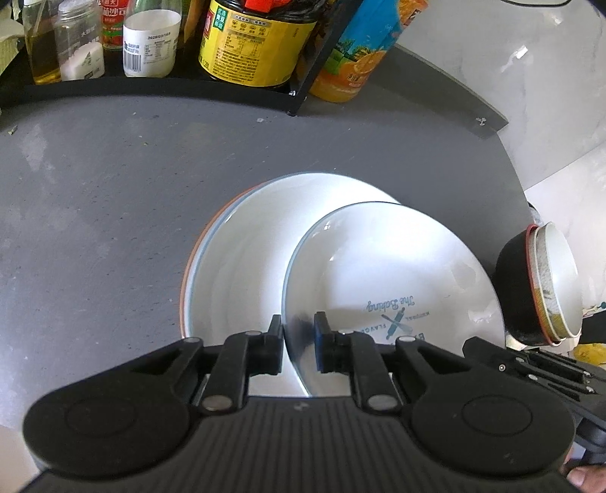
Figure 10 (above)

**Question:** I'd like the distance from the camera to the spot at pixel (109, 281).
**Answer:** 163 mm

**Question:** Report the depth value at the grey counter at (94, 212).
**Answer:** 171 mm

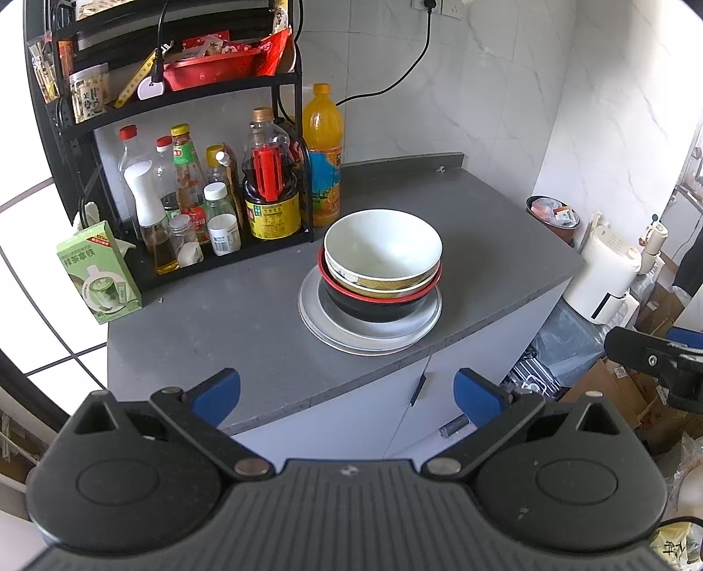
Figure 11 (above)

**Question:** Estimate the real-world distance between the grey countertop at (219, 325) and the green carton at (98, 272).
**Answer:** 220 mm

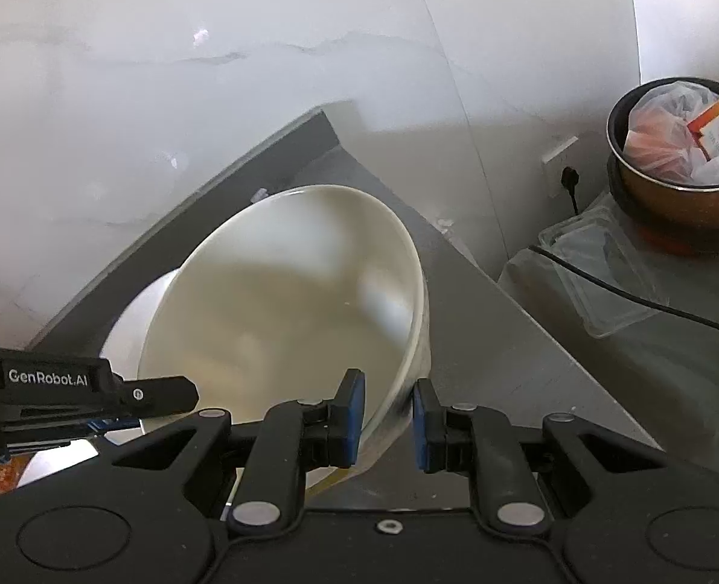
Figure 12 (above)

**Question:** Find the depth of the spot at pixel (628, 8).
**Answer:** 524 mm

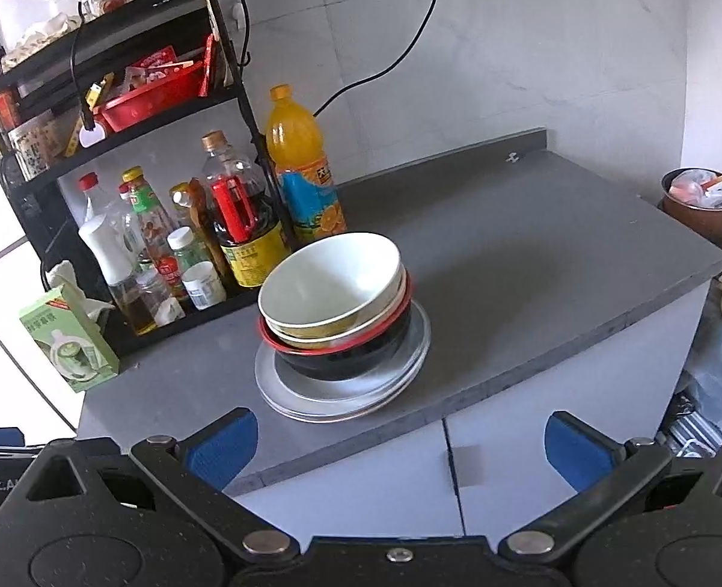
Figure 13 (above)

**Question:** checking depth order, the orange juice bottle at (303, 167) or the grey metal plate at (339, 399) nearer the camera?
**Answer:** The grey metal plate

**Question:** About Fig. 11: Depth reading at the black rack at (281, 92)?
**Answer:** 592 mm

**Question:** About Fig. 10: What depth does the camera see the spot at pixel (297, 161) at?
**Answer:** 255 mm

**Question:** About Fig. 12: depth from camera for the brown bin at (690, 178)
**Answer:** 398 mm

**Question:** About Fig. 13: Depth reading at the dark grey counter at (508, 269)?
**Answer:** 607 mm

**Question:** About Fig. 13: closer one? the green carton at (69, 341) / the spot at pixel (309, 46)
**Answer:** The green carton at (69, 341)

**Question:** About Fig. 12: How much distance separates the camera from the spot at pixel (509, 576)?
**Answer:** 44 mm

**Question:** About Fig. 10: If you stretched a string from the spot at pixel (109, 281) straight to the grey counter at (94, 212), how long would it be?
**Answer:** 56 mm

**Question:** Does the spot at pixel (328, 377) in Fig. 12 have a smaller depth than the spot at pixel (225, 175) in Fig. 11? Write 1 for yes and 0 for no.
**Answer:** 1

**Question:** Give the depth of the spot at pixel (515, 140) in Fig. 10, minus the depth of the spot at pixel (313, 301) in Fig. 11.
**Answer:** 153 mm

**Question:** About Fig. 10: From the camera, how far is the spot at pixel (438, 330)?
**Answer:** 190 mm

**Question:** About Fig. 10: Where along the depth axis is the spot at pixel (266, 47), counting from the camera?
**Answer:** 190 mm

